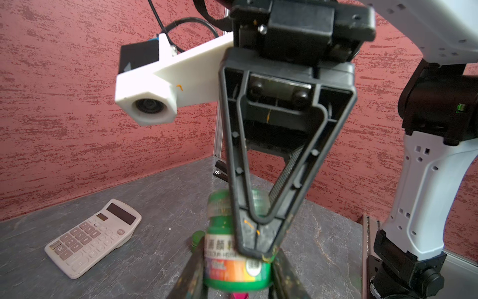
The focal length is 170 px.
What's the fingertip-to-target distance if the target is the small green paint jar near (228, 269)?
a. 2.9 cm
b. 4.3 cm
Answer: a
